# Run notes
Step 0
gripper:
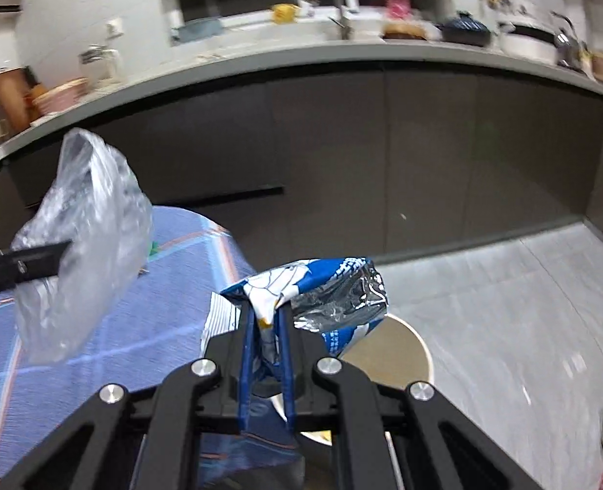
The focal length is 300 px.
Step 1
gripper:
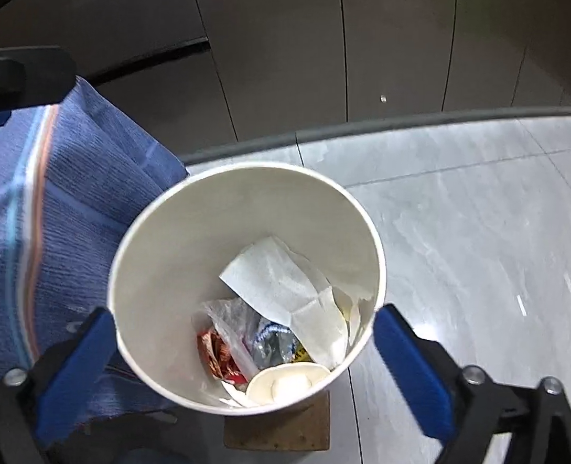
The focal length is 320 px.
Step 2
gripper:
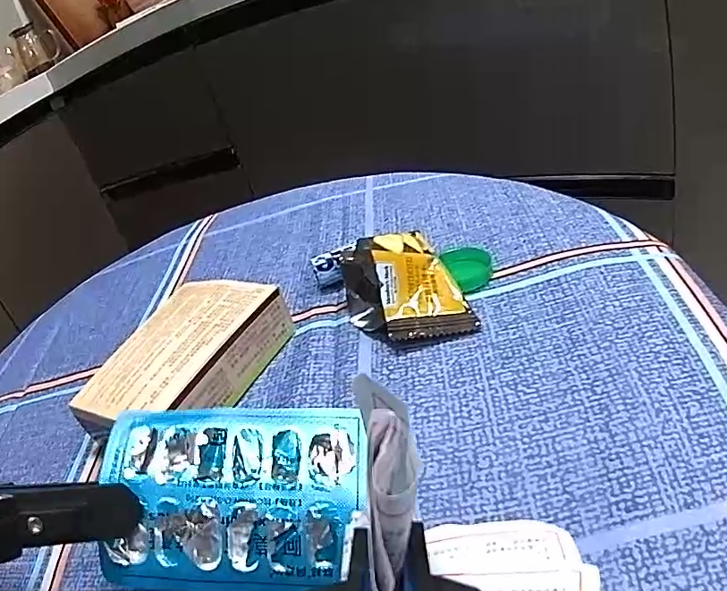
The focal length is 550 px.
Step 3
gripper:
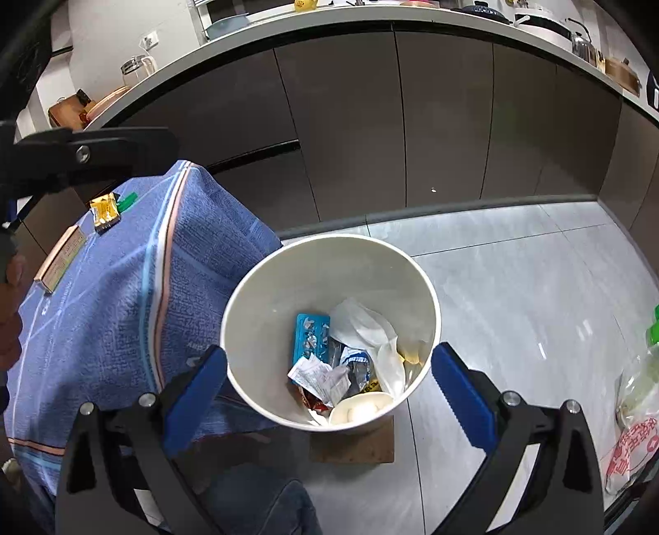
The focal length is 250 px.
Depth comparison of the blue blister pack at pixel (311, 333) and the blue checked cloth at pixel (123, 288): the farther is the blue blister pack.
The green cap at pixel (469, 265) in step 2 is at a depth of 11.7 inches.
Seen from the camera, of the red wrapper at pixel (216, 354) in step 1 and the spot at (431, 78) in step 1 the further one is the spot at (431, 78) in step 1.
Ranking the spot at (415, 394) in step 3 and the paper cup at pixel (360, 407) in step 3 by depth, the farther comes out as the spot at (415, 394) in step 3.
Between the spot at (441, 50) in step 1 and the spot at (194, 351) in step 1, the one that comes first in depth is the spot at (194, 351) in step 1.
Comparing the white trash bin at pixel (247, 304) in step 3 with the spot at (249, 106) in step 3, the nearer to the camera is the white trash bin at pixel (247, 304) in step 3.
